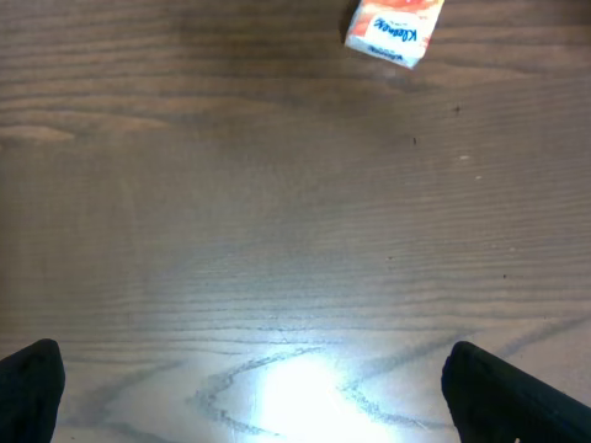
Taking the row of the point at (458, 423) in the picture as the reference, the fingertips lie above it.
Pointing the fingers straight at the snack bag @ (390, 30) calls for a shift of 3.7 in right and 2.8 in up.
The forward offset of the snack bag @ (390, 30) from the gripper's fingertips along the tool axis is 8.9 in.
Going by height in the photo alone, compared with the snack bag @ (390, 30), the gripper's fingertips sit lower.
